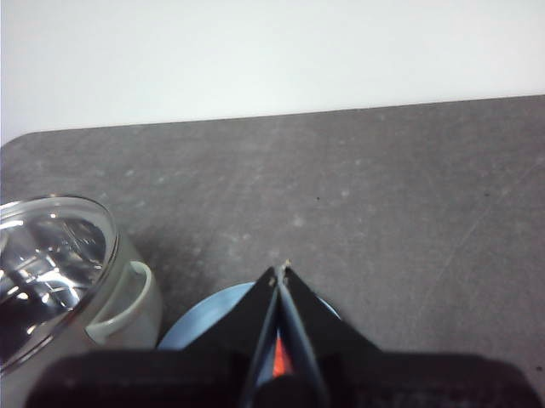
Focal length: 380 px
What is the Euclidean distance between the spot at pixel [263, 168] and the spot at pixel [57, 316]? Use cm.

36.2

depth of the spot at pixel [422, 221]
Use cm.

49.2

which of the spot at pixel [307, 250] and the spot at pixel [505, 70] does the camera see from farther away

spot at pixel [505, 70]

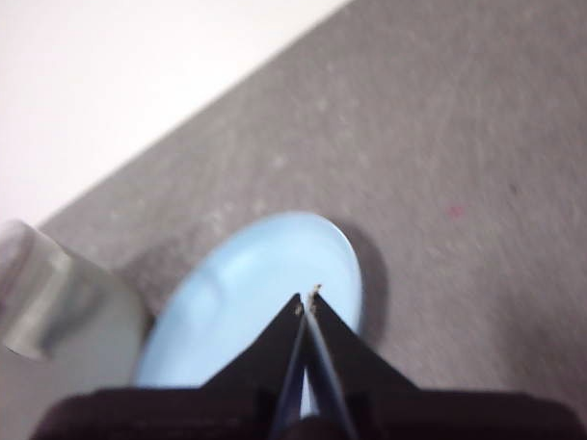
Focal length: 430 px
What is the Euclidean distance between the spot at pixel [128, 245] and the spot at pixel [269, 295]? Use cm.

32.4

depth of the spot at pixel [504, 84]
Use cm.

33.4

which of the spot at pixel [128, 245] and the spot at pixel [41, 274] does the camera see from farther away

spot at pixel [128, 245]

